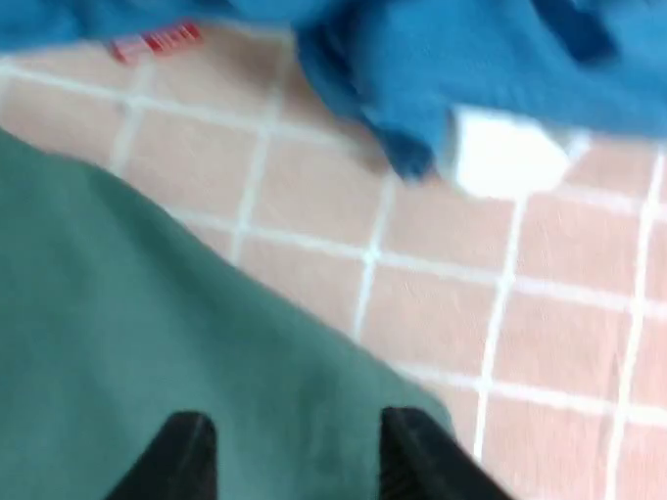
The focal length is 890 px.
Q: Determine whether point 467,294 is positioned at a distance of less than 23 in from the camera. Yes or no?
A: Yes.
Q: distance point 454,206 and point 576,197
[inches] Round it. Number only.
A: 2
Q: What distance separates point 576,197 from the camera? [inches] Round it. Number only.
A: 13
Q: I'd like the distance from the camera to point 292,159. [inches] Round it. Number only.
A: 12
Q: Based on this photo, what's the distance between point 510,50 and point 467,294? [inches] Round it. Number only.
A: 3
